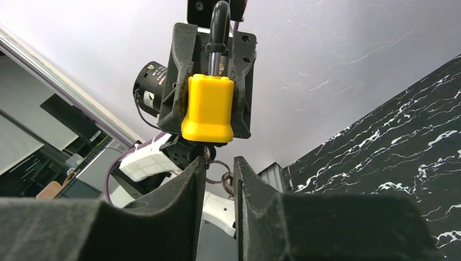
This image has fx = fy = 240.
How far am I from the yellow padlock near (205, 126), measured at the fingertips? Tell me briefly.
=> From the fingertips, the distance to the yellow padlock near (205, 126) comes to 32 mm.
